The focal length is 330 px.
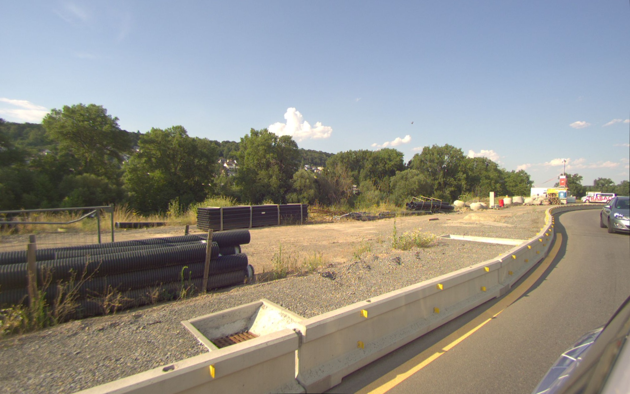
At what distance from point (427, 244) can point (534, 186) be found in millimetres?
72535

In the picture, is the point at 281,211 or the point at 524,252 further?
the point at 281,211

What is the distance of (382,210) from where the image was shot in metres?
26.6

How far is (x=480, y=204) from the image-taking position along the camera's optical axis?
3713 centimetres

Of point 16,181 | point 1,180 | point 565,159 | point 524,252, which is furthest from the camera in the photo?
point 16,181

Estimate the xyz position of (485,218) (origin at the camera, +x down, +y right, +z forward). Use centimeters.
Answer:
(136, 975, 1819)

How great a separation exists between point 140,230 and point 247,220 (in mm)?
4672

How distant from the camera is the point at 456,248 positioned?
9.10 metres

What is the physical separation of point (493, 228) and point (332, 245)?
7.97 m

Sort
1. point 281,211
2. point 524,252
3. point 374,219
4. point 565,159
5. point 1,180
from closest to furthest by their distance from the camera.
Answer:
point 524,252, point 281,211, point 374,219, point 565,159, point 1,180

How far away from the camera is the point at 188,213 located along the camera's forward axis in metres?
18.0

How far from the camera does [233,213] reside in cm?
1532

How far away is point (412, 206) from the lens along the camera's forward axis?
98.5 ft

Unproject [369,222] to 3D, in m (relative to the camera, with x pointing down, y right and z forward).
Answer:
(1.64, 3.45, 18.96)

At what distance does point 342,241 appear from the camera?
11.3 m

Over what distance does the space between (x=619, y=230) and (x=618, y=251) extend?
6.24 metres

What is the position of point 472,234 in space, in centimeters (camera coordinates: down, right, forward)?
(139, 568, 1148)

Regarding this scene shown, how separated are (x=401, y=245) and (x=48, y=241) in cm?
1301

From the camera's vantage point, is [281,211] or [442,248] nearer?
[442,248]

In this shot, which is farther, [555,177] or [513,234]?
[555,177]

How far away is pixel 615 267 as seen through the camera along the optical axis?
6.69m

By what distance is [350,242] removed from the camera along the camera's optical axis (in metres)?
11.1

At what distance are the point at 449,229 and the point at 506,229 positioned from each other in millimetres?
2427
